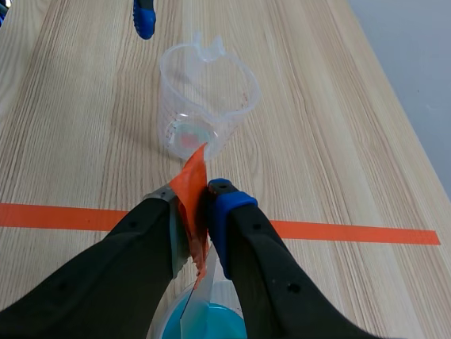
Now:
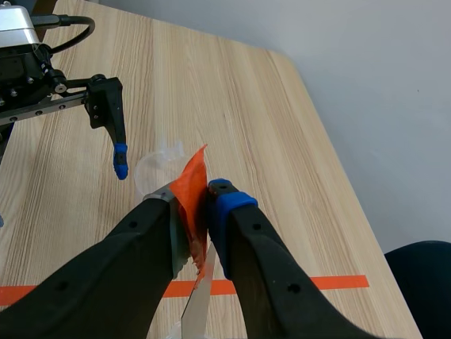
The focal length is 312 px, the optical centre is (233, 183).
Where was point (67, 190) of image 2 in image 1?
[73, 95]
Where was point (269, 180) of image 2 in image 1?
[320, 112]
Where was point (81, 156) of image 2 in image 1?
[91, 59]
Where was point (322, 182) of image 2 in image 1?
[381, 122]
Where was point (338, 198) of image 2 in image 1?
[399, 141]
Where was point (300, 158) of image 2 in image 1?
[354, 92]
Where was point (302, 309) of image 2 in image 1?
on the gripper
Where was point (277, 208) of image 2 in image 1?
[330, 144]
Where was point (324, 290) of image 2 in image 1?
[388, 244]
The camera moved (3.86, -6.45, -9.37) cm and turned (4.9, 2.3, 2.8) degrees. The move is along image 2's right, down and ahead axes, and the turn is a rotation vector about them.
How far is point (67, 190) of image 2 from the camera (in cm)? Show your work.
In image 1: (73, 95)
Lens distortion: small
With the camera's turn undone = (73, 95) rotated by (-4.9, -2.3, -2.8) degrees = (57, 130)
Shift in y = 130 - 190 = -60 px
Pixels from centre = 130 - 183 = -53 px
Depth = (focal length · move down - pixels from centre · move ahead) / shift = (312 · (-6.45) - (-53) · (-9.37)) / (-60) = (-2012.4 - 496.61) / (-60) = -2509.01 / (-60) = 41.8 cm
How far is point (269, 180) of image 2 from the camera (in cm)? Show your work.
In image 1: (320, 112)
Lens distortion: small
With the camera's turn undone = (320, 112) rotated by (-4.9, -2.3, -2.8) degrees = (303, 136)
Shift in y = 136 - 180 = -44 px
Pixels from centre = 136 - 183 = -47 px
Depth = (focal length · move down - pixels from centre · move ahead) / shift = (312 · (-6.45) - (-47) · (-9.37)) / (-44) = (-2012.4 - 440.39) / (-44) = -2452.79 / (-44) = 55.7 cm
